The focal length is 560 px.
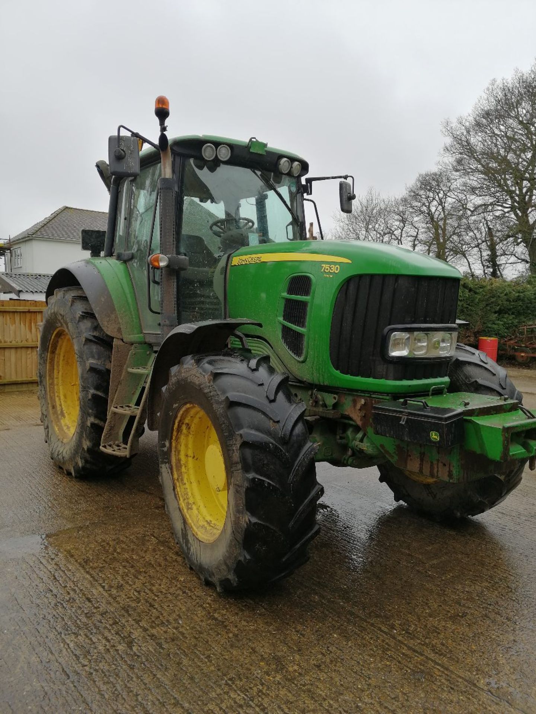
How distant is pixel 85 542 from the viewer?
11.2ft

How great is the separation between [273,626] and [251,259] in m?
2.06

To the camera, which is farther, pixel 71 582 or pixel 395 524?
pixel 395 524

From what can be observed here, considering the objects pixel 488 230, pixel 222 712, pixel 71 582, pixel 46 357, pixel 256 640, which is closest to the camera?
pixel 222 712

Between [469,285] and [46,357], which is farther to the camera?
[469,285]

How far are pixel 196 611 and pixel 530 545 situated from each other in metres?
2.15

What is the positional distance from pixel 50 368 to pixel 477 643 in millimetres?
4150

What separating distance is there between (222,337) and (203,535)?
1.10m

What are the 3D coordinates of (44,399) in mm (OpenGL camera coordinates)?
(-2059, -389, -5191)

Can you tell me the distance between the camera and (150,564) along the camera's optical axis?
3.14 metres

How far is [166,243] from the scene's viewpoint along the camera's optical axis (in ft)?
11.7

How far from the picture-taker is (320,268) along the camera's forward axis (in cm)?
303

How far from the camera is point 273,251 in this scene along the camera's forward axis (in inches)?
131

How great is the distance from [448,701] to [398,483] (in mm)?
1858

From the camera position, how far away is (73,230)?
138 ft

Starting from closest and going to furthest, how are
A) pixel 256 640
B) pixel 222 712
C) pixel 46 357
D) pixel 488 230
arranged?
pixel 222 712, pixel 256 640, pixel 46 357, pixel 488 230

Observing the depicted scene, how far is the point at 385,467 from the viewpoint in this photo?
385 centimetres

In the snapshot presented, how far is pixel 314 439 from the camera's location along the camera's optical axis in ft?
10.6

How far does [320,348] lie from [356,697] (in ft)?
5.29

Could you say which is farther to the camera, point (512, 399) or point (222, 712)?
point (512, 399)

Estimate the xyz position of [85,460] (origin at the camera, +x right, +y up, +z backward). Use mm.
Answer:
(-1387, -786, -4289)

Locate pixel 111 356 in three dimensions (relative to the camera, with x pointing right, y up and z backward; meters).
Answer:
(-1.17, 0.00, -4.22)

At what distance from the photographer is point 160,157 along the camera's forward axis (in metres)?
3.78
